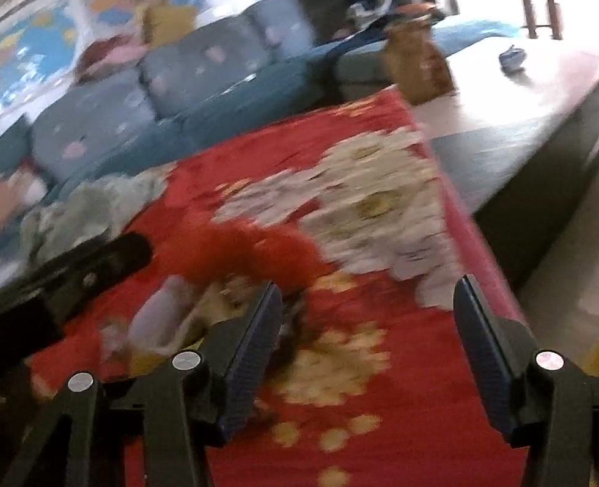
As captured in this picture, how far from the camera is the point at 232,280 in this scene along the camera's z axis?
0.336 m

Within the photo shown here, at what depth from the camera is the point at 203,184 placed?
64.2 centimetres

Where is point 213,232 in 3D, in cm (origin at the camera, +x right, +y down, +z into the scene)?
(-7.4, -0.8, 32.0)

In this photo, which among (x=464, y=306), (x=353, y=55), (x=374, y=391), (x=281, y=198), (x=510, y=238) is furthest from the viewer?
(x=353, y=55)

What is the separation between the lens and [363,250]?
13.52 inches

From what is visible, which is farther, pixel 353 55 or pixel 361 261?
pixel 353 55

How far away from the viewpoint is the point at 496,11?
193.5 centimetres

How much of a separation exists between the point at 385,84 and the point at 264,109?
696mm

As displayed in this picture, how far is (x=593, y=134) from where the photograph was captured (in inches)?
34.85

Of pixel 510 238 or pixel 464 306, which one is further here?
pixel 510 238

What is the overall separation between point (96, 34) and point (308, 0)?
1.781 m

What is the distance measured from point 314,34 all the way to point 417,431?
10.084ft

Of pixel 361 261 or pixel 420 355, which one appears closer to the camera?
pixel 420 355

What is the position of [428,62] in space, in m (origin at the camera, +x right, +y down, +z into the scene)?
(0.356, -0.516, 0.939)

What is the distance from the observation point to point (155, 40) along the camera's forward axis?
8.275 feet

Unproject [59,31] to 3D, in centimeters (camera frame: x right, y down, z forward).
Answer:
(-197.4, -152.3, 215.9)

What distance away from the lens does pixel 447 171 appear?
0.670 m

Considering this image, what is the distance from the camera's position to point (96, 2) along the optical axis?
2197 mm

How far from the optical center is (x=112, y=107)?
7.540 feet

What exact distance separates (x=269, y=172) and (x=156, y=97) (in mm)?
2274

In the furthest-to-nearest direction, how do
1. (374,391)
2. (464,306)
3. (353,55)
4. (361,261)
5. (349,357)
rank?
(353,55) > (361,261) > (349,357) > (374,391) > (464,306)

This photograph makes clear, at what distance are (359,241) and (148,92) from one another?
8.415ft

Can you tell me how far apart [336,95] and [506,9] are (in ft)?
4.320
